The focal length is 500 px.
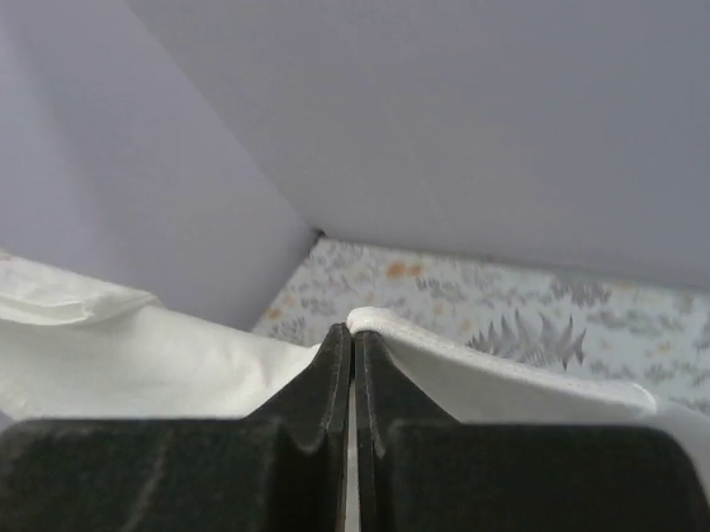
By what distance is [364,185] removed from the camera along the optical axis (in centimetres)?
83.3

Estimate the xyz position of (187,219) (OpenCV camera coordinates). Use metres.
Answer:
(-0.301, -0.083, 0.897)

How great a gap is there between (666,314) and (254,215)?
2.361 ft

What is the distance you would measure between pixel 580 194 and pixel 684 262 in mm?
143

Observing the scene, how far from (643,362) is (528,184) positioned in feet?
0.804

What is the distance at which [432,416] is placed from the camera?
3.17 inches

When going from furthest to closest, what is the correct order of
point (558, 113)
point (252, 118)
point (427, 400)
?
point (252, 118)
point (558, 113)
point (427, 400)

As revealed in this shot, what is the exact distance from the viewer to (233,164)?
946mm

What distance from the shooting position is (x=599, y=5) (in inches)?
16.28

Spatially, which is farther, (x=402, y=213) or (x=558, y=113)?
(x=402, y=213)

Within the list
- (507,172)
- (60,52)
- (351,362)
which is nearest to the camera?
(351,362)

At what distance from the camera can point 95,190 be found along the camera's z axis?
78.6 cm

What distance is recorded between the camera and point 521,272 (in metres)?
0.712

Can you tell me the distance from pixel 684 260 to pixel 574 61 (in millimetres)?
275

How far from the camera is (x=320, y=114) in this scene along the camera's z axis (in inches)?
29.40

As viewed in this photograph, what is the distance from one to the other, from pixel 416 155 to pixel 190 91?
43.7 cm

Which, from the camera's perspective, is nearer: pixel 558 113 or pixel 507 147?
pixel 558 113

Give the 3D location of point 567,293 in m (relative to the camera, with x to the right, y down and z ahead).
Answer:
(0.280, 0.036, 0.651)

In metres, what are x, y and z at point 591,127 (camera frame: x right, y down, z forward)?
(0.242, -0.142, 0.505)

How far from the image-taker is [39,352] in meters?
0.243

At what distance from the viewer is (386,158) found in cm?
74.3

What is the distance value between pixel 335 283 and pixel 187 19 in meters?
0.485
